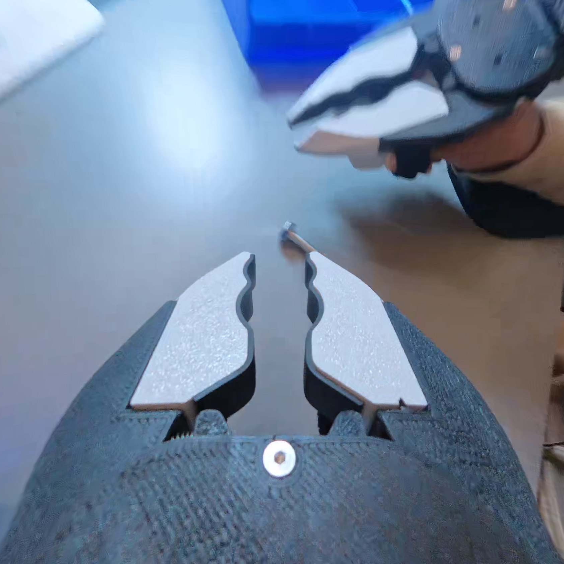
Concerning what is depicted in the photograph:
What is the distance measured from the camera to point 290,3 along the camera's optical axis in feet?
1.112

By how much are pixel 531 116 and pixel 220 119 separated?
254 mm

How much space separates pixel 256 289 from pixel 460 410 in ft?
0.543

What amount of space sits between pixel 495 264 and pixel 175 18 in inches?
17.12

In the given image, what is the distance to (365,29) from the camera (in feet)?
0.910

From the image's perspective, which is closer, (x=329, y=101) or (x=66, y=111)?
(x=329, y=101)

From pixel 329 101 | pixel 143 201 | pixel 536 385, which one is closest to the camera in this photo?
pixel 329 101

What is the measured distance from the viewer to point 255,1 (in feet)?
1.070

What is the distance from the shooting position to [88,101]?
237 mm

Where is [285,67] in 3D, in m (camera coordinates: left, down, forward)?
(-0.004, -0.247, 0.303)

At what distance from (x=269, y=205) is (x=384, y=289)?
4.97 inches

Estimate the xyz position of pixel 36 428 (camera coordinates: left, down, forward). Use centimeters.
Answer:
(14.4, 8.6, 16.0)

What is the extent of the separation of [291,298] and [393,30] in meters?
0.194

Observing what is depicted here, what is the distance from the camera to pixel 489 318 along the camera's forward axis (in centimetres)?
25.2

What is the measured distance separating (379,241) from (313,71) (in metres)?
0.224

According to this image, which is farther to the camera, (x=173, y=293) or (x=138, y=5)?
(x=138, y=5)

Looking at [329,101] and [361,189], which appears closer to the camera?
[329,101]

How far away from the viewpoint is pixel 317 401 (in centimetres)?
7.6

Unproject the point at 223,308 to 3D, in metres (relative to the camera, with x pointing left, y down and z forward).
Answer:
(0.020, 0.009, 0.091)

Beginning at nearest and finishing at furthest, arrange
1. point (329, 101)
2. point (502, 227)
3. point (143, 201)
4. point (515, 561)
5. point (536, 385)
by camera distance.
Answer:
point (515, 561) → point (329, 101) → point (143, 201) → point (536, 385) → point (502, 227)

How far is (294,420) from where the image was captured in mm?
191

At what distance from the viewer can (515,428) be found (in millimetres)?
223

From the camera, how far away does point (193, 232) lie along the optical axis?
0.218 meters
